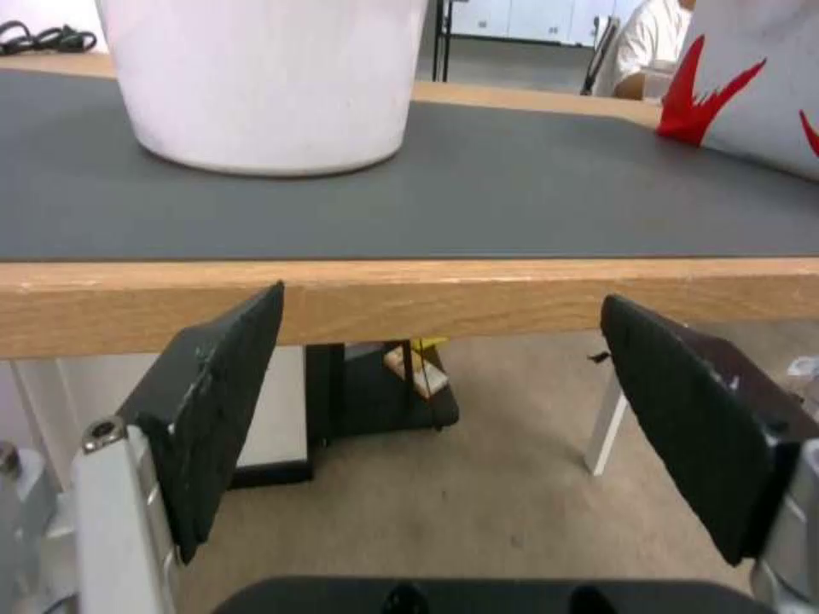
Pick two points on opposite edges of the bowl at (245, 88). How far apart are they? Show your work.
True size ≈ 18.9 cm
Opposite edges: (119, 88), (412, 88)
Size in the image = 412 − 119 = 293 px
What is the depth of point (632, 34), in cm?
188.2
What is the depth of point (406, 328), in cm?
20.4
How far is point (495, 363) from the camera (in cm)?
157.2
